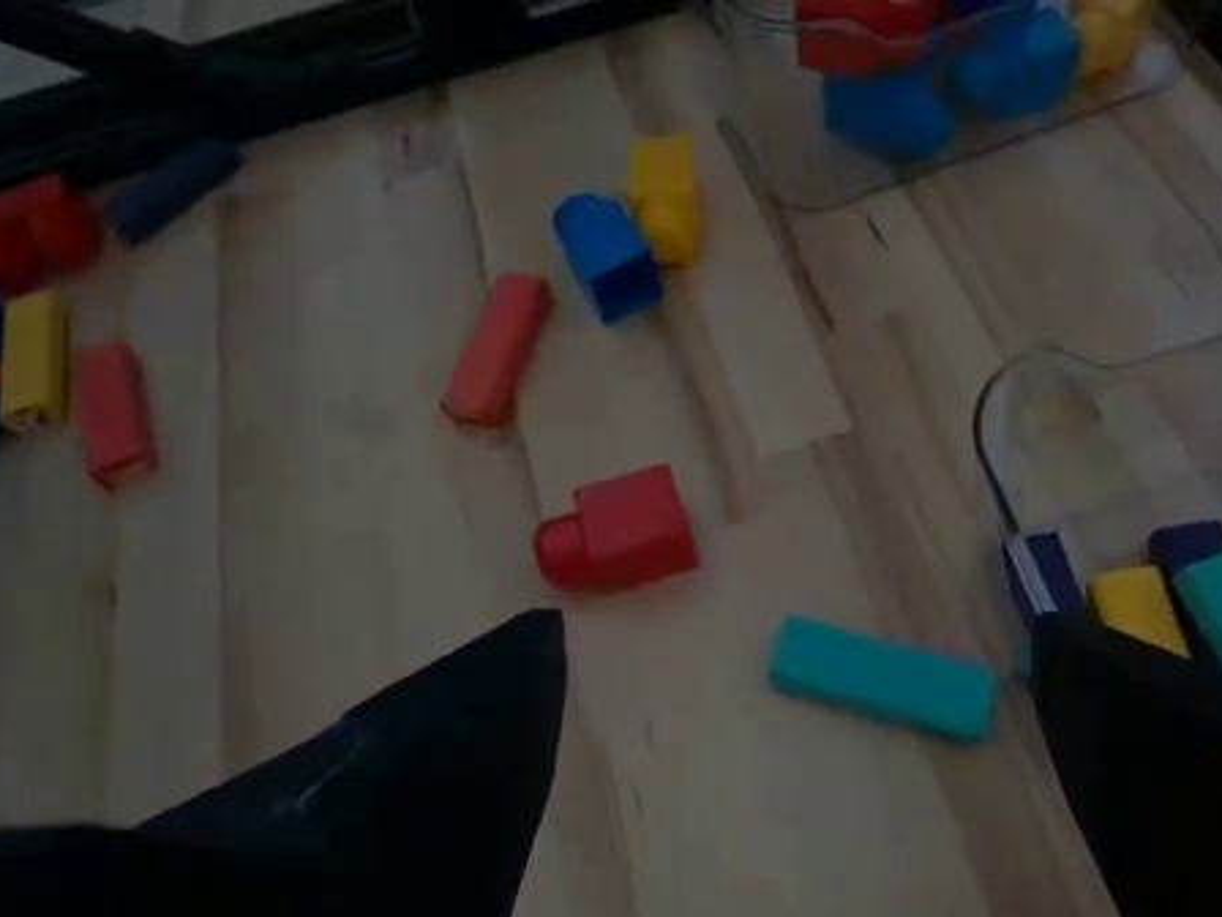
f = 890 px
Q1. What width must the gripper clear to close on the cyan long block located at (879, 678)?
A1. It measures about 2.8 centimetres.

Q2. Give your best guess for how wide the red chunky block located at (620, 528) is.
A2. It's about 5.8 centimetres across.

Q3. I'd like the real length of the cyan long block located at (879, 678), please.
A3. 7.8 centimetres, roughly.

